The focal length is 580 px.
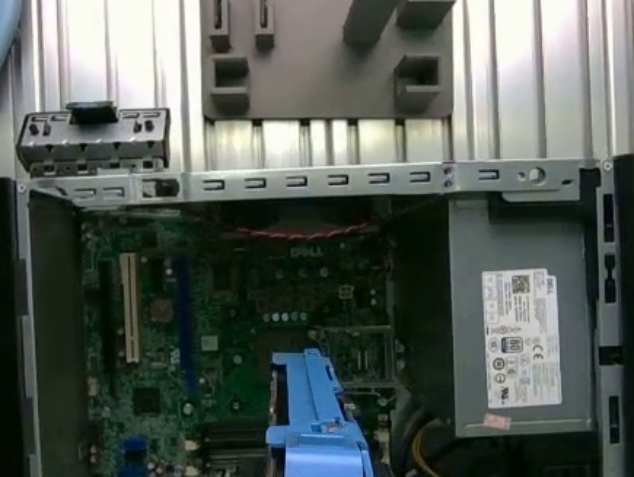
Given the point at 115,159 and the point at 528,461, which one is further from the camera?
the point at 528,461

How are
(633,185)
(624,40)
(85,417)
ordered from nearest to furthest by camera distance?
1. (633,185)
2. (85,417)
3. (624,40)

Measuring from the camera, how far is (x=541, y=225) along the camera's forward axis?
33.5 centimetres

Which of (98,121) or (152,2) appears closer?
(98,121)

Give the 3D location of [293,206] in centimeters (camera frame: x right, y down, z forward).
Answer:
(-1.4, -1.8, 32.6)

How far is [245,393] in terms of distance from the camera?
0.459 m

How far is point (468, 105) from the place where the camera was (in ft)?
1.640

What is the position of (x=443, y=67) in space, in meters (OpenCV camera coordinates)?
(0.105, -0.142, 0.494)

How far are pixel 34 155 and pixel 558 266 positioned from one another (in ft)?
1.036

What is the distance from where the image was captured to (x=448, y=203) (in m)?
0.334

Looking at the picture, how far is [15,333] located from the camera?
0.296m

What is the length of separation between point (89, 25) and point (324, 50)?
0.647 feet

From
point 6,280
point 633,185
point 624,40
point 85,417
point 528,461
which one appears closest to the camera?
point 6,280

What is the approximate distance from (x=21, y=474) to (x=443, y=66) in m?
0.428

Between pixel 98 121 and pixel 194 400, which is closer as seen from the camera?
pixel 98 121

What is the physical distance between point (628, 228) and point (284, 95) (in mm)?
275

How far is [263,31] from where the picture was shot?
455 millimetres

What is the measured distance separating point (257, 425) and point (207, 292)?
11.4cm

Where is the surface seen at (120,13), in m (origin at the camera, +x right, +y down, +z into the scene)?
(-0.165, -0.188, 0.477)

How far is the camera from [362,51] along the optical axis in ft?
1.599

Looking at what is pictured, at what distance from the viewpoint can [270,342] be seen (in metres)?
0.461

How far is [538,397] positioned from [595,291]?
0.223ft

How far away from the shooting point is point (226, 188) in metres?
0.307
